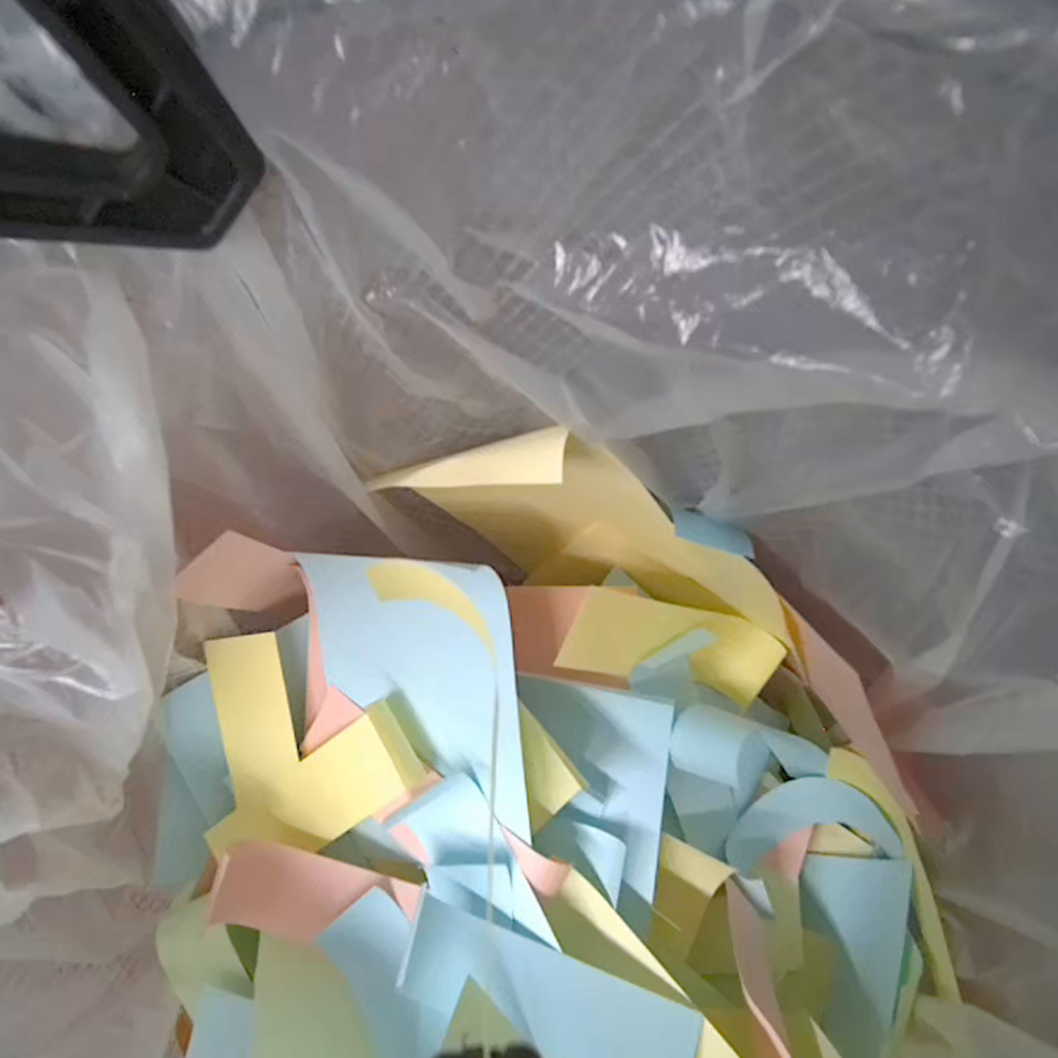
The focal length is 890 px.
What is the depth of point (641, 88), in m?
0.111
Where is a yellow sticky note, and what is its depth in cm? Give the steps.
Location: (625, 628)
Edge pixels: (571, 625), (775, 668)
Apparent size = √((775 − 571)² + (668 − 625)²) = 208 px
Real size ≈ 5.7 cm
Depth = focal length × real size ÷ apparent size = 890 × 5.7 ÷ 208 = 24.4 cm
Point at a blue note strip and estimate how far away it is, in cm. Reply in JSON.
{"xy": [616, 1033], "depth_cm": 22.1}
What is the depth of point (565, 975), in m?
0.217
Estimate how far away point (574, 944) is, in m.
0.213
